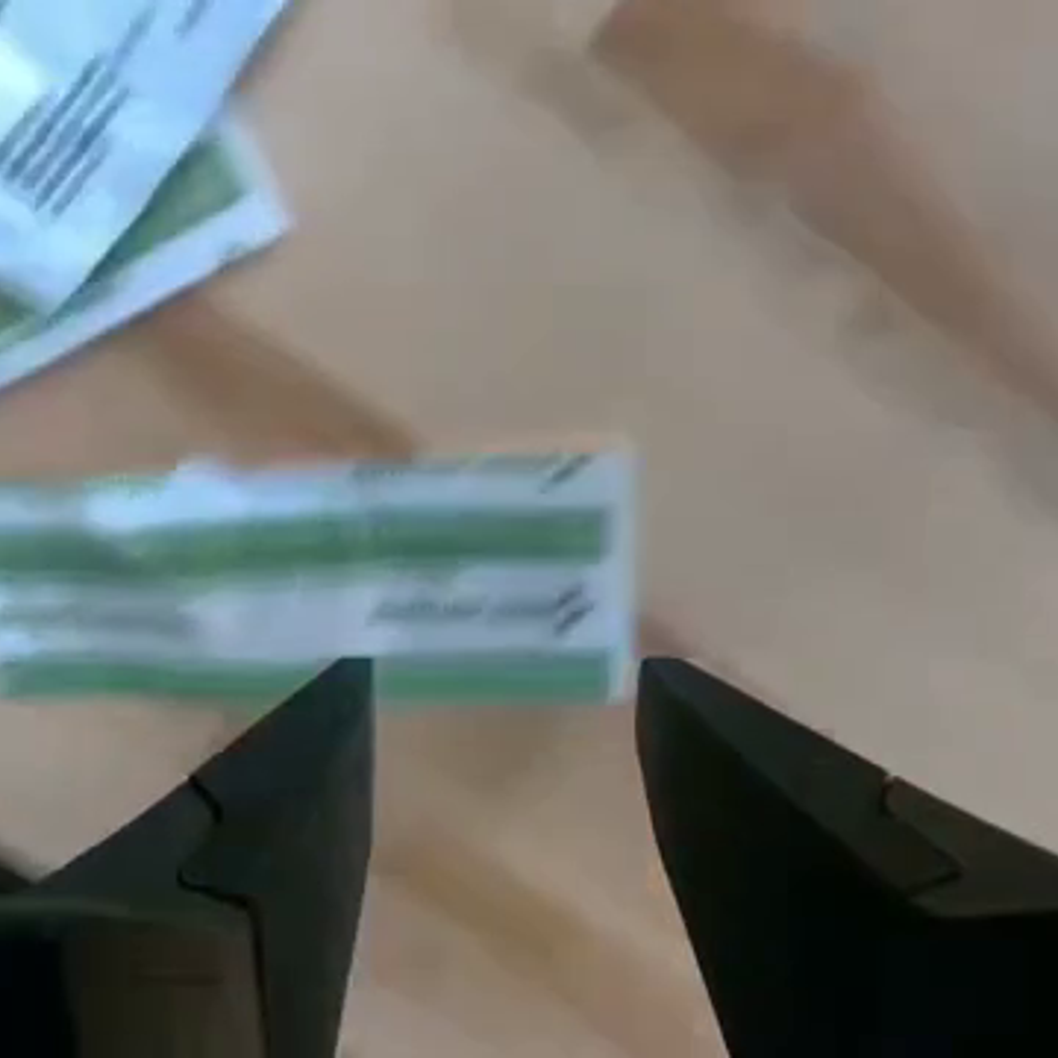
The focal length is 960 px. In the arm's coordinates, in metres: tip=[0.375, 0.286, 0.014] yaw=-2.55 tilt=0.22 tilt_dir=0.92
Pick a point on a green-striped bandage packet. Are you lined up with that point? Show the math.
Green-striped bandage packet: at (192, 583)
Spot straight below the gripper: (533, 638)
Offset right in the picture ≈ -0.043 m
Offset up in the picture ≈ 0.005 m
Picture right, in the arm's axes = (cos(yaw), sin(yaw)) = (cos(-2.55), sin(-2.55)) = (-0.830, -0.558)
Picture up, in the arm's axes = (-sin(yaw), cos(yaw)) = (0.558, -0.830)
Move = offset right × picture right + offset up × picture up = -0.043 × (-0.830, -0.558) + 0.005 × (0.558, -0.830) = (0.038, 0.020) m
New position = tip + move = (0.375, 0.286) + (0.038, 0.020) = (0.413, 0.306) m
Distance to move = √(0.038² + 0.020²) = 0.043 m
Lined up (within 0.02 m)? 0.043 ≥ 0.02, so no
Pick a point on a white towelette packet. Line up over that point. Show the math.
White towelette packet: at (22, 107)
Spot straight below the gripper: (533, 638)
Offset right in the picture ≈ -0.057 m
Offset up in the picture ≈ 0.061 m
Picture right, in the arm's axes = (cos(yaw), sin(yaw)) = (cos(-2.55), sin(-2.55)) = (-0.830, -0.558)
Picture up, in the arm's axes = (-sin(yaw), cos(yaw)) = (0.558, -0.830)
Move = offset right × picture right + offset up × picture up = -0.057 × (-0.830, -0.558) + 0.061 × (0.558, -0.830) = (0.081, -0.019) m
New position = tip + move = (0.375, 0.286) + (0.081, -0.019) = (0.456, 0.267) m
Distance to move = √(0.081² + (-0.019)²) = 0.083 m
Already lined up (within 0.02 m)? 0.083 ≥ 0.02, so no
